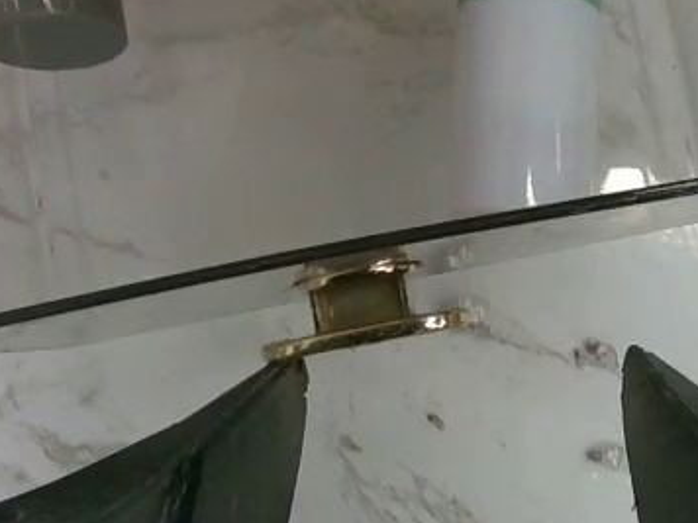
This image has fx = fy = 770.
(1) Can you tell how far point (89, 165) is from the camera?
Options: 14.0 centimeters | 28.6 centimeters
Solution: 28.6 centimeters
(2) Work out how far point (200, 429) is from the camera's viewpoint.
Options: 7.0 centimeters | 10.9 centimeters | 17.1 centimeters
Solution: 10.9 centimeters
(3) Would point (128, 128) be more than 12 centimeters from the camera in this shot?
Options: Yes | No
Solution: Yes
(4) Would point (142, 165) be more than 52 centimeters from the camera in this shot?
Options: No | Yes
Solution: No
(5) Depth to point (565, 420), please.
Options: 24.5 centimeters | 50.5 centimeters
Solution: 24.5 centimeters
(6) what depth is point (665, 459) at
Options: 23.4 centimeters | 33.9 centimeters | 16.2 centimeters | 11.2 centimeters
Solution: 11.2 centimeters
